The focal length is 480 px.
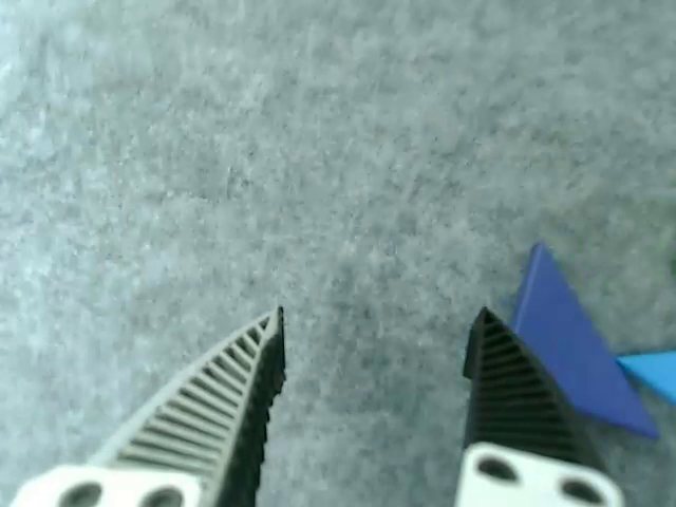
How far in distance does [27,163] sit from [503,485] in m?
0.190

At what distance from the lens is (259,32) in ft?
0.597

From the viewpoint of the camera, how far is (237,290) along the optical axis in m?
0.158

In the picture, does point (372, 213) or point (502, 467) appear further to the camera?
point (372, 213)

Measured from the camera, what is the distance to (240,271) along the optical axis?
0.159 m

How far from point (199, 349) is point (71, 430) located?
4.8cm

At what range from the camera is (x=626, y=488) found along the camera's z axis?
0.448ft

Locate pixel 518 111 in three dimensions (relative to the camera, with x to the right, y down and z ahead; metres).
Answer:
(0.064, -0.049, 0.163)

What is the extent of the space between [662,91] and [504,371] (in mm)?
123

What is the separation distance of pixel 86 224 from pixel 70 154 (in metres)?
0.030

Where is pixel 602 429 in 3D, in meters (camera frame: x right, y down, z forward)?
(0.079, 0.050, 0.138)

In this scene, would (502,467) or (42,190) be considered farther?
(42,190)

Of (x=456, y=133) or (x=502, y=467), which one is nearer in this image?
(x=502, y=467)

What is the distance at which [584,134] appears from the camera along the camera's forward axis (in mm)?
159

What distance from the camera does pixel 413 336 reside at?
149mm

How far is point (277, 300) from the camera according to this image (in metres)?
0.156

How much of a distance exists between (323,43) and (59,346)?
14.1 cm

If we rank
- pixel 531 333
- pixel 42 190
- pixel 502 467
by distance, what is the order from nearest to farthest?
1. pixel 502 467
2. pixel 531 333
3. pixel 42 190

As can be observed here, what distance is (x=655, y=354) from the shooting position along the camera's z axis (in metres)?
0.135

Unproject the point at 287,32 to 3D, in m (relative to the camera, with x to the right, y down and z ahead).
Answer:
(-0.016, -0.085, 0.181)

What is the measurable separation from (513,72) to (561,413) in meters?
0.123

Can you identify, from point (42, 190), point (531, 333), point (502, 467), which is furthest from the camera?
point (42, 190)

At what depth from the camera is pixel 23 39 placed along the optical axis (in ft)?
0.621
